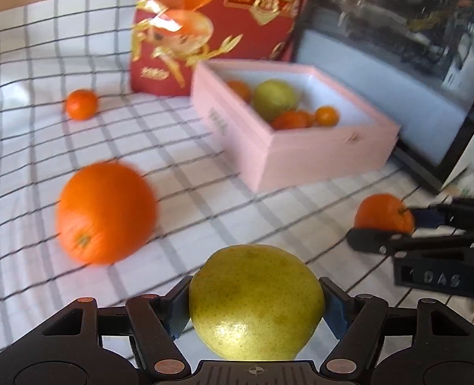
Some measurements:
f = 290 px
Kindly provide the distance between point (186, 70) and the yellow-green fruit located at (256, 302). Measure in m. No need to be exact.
around 0.36 m

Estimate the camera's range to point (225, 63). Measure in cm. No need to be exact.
around 37 cm

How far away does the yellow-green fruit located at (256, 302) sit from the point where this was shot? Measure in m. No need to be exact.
around 0.10 m

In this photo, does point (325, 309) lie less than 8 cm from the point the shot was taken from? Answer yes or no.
no

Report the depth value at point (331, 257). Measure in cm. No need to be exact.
around 23 cm

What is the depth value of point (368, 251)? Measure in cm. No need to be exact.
around 18 cm

